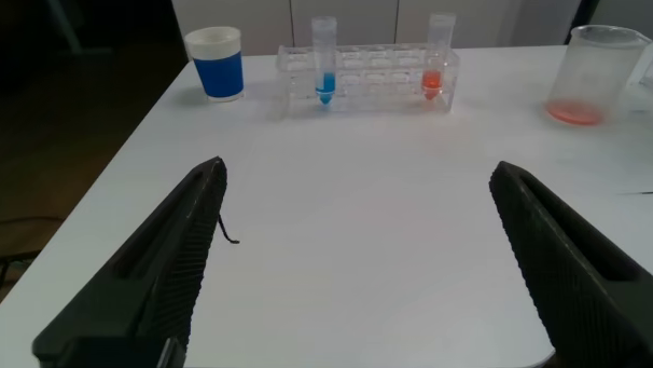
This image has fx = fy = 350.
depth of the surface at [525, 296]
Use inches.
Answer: 10.6 in.
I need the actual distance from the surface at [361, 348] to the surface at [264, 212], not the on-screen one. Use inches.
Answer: 6.3 in.
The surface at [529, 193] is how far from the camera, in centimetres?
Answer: 9.6 cm.
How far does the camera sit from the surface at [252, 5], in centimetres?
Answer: 123.6 cm.
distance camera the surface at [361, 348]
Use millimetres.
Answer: 244 mm.
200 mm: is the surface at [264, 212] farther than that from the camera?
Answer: Yes.
